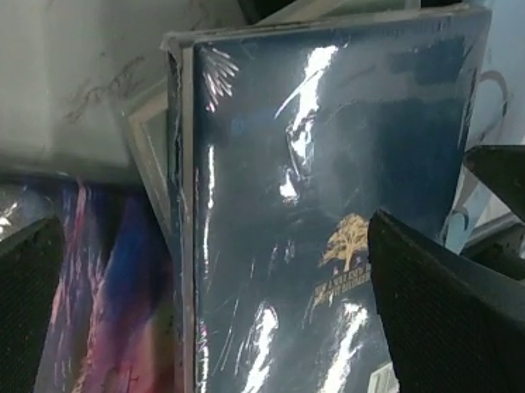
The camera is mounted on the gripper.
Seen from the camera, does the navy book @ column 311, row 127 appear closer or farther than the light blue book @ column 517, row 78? closer
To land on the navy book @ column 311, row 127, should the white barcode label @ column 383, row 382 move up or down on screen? up
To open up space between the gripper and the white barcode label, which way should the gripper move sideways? left
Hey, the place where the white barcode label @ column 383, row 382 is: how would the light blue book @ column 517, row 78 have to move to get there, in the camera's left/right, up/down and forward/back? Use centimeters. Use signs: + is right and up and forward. [-9.2, -16.2, -4.2]
